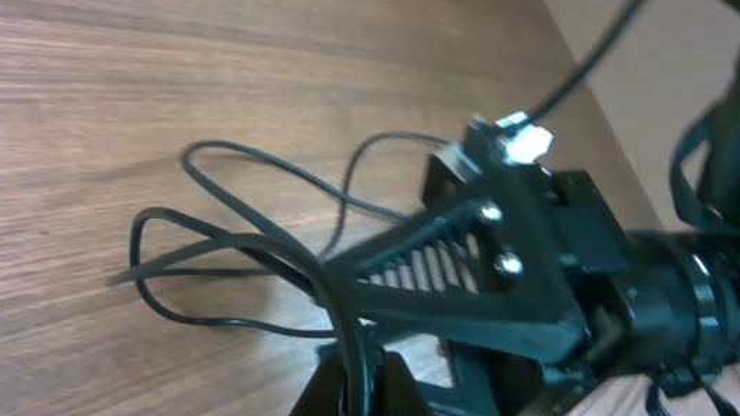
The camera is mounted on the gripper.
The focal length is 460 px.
From this vantage point, how far off is the surface at (60, 160)?
Around 23.2 centimetres
From where this photo was taken, how far away is the surface at (542, 65)?
Around 67.8 centimetres
Taking depth into account, what's the distance between the surface at (60, 160) and the surface at (91, 275)?
Around 6.3 centimetres
Of the surface at (91, 275) and the surface at (719, 226), which has the smaller depth?
The surface at (719, 226)
Length of the straight line joining the surface at (719, 226) and the surface at (472, 224)?
Around 10.3 centimetres
Is the surface at (266, 395) nearer to the camera than the surface at (576, 413), or the other way round?
The surface at (266, 395)
How much distance lies between the surface at (266, 395) and the surface at (576, 413), point to point?
Around 29.9 centimetres
Let me know the depth of the surface at (472, 224).
Around 16.0 centimetres
